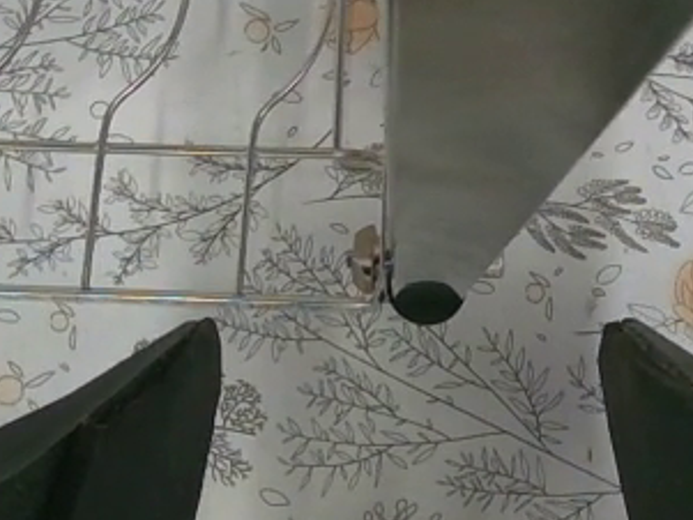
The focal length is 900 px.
the depth at point (307, 318)?
=> 27.9 centimeters
From this vantage point, how far off is point (284, 155)?
=> 28.1 centimeters
How far is point (178, 208) from where the picture was taken?
=> 28.4 centimeters
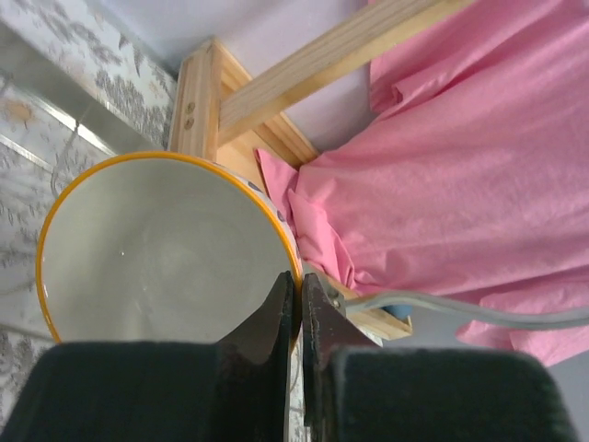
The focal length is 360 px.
the depth at point (517, 31)?
=> 37.5 centimeters
From this vantage point, how far off is point (17, 303)?
=> 19.7 centimeters
How far is point (547, 223) from where the picture was taken?
=> 40.7 centimeters
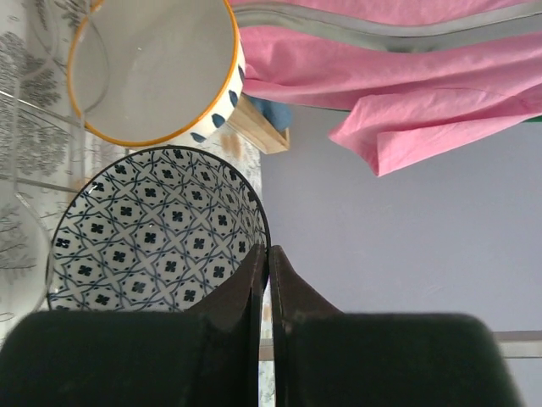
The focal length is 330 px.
the depth at point (528, 100)?
=> 37.8 centimeters
From this vantage point, how far off is point (378, 80)?
=> 39.5 centimeters
How far is point (254, 131) from where the picture was taken?
=> 55.3 centimeters
